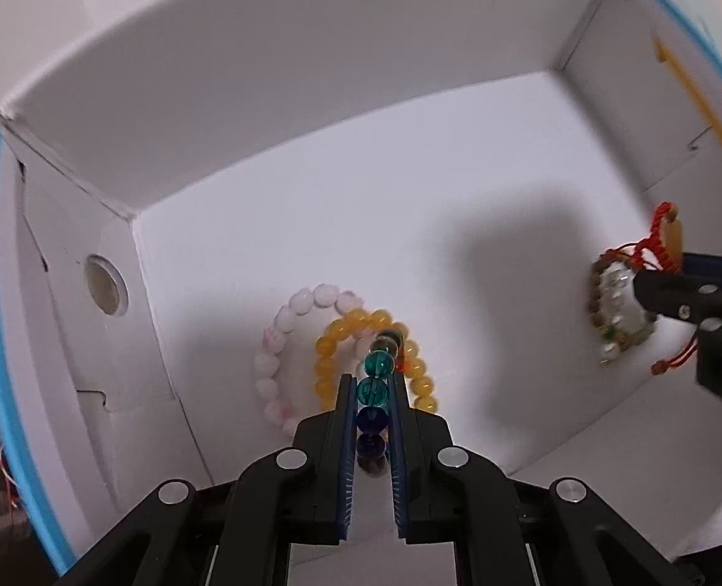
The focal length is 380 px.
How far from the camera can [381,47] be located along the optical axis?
0.17 meters

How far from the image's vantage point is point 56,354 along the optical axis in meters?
0.10

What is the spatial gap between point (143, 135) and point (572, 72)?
0.28m

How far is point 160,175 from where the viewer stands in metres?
0.18

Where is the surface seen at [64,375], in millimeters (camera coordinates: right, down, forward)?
(-103, 28, 99)

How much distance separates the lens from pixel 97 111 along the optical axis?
12.2 centimetres

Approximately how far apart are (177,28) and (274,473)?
0.15m

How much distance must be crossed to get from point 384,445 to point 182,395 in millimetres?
123

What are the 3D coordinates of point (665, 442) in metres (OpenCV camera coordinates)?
(0.127, 0.063, 0.112)

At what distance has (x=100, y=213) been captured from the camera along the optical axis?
0.17 meters

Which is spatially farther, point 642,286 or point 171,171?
point 171,171

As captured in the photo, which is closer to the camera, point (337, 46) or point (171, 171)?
point (337, 46)

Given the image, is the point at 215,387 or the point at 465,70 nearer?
the point at 215,387

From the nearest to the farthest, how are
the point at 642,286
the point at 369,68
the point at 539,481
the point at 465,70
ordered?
1. the point at 642,286
2. the point at 539,481
3. the point at 369,68
4. the point at 465,70

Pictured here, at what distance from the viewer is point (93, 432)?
103 millimetres

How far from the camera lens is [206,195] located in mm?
202

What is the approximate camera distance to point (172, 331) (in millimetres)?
187

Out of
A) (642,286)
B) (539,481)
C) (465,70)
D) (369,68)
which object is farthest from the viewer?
(465,70)

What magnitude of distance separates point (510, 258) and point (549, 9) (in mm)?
160

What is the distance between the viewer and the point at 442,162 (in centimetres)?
20.6

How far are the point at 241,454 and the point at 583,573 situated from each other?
171 mm

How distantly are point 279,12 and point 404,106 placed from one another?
4.31 inches

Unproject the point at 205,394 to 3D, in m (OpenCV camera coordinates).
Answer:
(-0.081, 0.052, 0.181)
